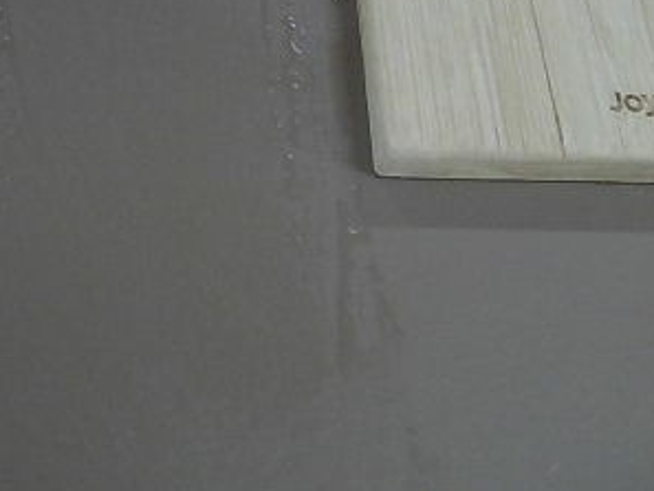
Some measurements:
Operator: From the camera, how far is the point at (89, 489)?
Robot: approx. 11.5 inches
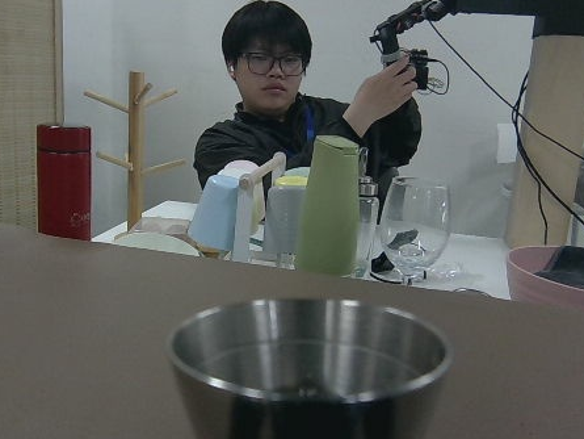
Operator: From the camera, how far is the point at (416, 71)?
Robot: approx. 49.2 inches
